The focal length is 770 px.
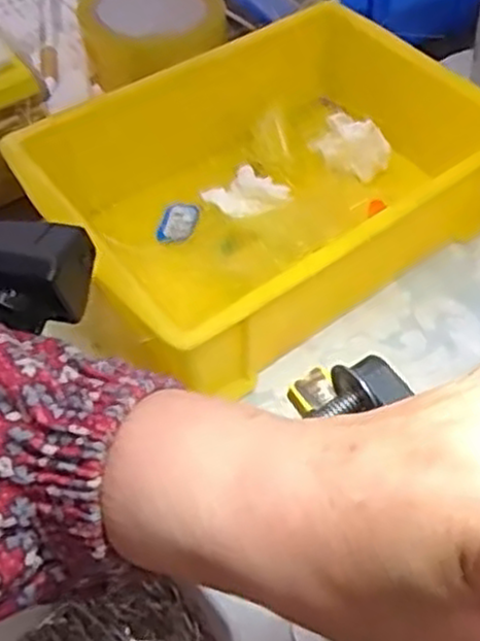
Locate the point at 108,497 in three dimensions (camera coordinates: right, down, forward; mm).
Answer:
(-32, 44, 204)

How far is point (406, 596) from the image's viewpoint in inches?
6.40

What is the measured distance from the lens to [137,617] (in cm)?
32.6

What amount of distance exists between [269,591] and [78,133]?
315mm

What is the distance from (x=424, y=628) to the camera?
0.551 feet

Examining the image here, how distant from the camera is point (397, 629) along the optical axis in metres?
0.171

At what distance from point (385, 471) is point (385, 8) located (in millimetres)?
452

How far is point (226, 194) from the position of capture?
0.446 metres

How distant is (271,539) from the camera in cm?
18.0

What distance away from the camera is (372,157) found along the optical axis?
0.477m

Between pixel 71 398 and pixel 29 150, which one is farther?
pixel 29 150

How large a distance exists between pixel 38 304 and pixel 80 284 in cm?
1.6

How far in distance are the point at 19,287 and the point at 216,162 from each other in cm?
26.3

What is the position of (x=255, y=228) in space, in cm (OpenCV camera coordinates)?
(1.0, -5.3, 43.3)

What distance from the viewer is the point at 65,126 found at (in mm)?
425

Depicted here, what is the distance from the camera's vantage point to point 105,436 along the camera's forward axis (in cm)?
21.0

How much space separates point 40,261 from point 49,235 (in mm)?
14

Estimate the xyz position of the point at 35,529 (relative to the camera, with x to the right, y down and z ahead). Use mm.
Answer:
(-53, 54, 216)
